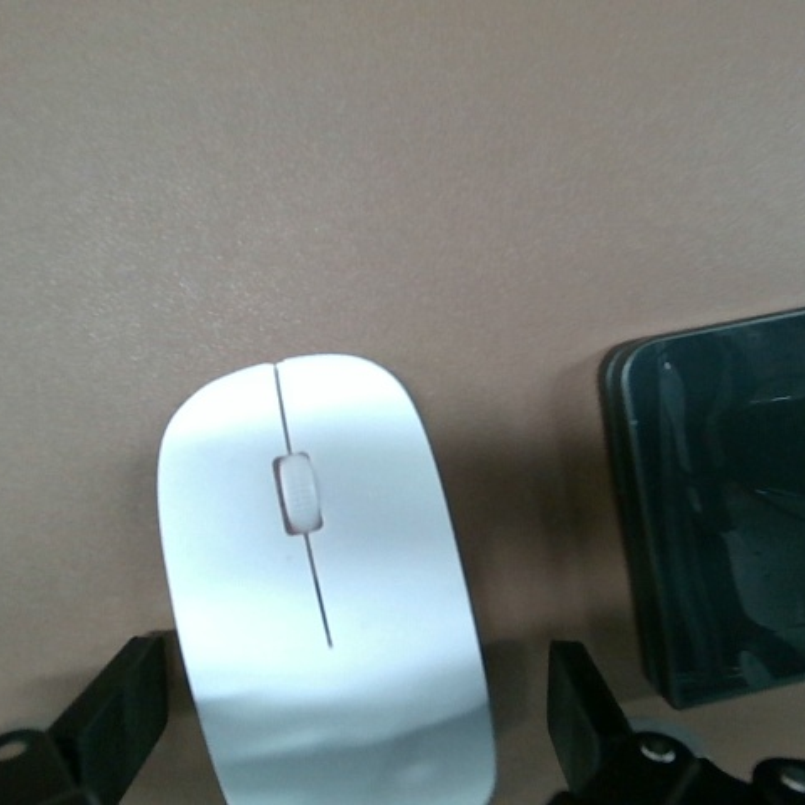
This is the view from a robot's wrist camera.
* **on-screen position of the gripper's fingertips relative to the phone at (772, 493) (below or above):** below
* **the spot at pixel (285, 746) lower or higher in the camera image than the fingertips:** lower
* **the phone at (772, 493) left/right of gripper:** right
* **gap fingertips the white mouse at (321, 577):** 4.5 cm
